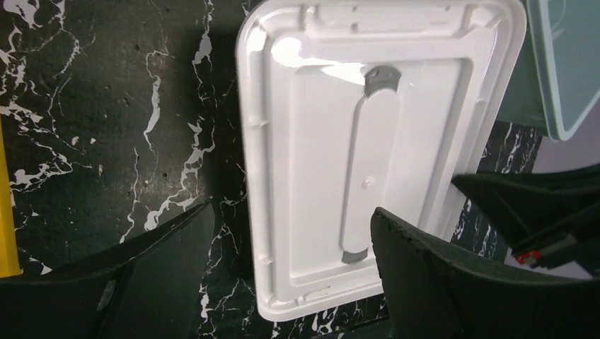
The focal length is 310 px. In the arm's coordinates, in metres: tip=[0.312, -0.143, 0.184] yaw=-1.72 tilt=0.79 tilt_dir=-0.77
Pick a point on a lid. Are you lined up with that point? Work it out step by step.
Lid: pixel (373, 79)
Where the gripper would land if lowered vertically: (200, 151)
Gap right in the picture ≈ 0.101 m
Gap up in the picture ≈ 0.065 m
Picture right, in the arm's axes = (cos(yaw), sin(yaw)) = (cos(-1.72), sin(-1.72)) = (-0.149, -0.989)
Picture up, in the arm's axes = (-sin(yaw), cos(yaw)) = (0.989, -0.149)
Move = gap right * picture right + gap up * picture up = 0.101 * (-0.149, -0.989) + 0.065 * (0.989, -0.149) = (0.049, -0.110) m
Goal = tip + move = (0.312, -0.143) + (0.049, -0.110) = (0.361, -0.253) m
Length of the move = sqrt(0.049^2 + (-0.110)^2) = 0.120 m
Lined up (within 0.02 m)? 0.120 >= 0.02, so no
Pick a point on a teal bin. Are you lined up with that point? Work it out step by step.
Teal bin: pixel (552, 93)
Where the gripper would land if lowered vertically: (200, 151)
Gap right in the picture ≈ 0.319 m
Gap up in the picture ≈ 0.056 m
Picture right, in the arm's axes = (cos(yaw), sin(yaw)) = (cos(-1.72), sin(-1.72)) = (-0.149, -0.989)
Picture up, in the arm's axes = (-sin(yaw), cos(yaw)) = (0.989, -0.149)
Move = gap right * picture right + gap up * picture up = 0.319 * (-0.149, -0.989) + 0.056 * (0.989, -0.149) = (0.008, -0.324) m
Goal = tip + move = (0.312, -0.143) + (0.008, -0.324) = (0.320, -0.467) m
Length of the move = sqrt(0.008^2 + (-0.324)^2) = 0.324 m
Lined up (within 0.02 m)? 0.324 >= 0.02, so no
